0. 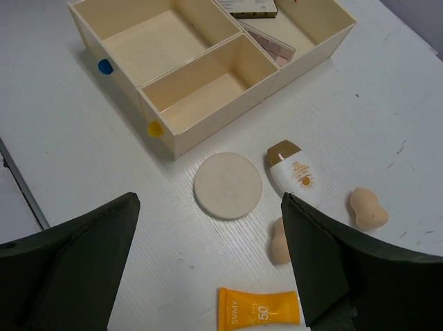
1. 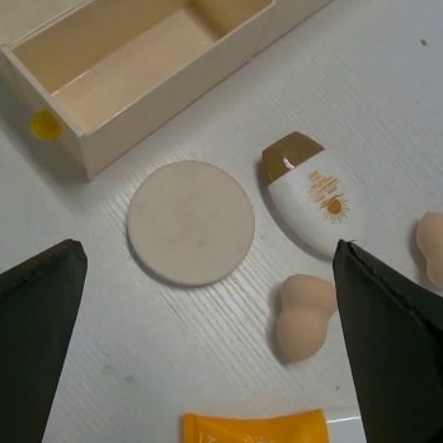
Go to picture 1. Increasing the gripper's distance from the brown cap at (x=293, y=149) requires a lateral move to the left.
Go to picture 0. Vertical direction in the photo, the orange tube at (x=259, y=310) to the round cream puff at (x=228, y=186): up.
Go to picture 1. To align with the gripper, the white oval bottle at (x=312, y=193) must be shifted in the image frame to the left.
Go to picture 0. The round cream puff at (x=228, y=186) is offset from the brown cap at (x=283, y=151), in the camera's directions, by 7.4 centimetres to the left, 4.6 centimetres down and 1.6 centimetres back.
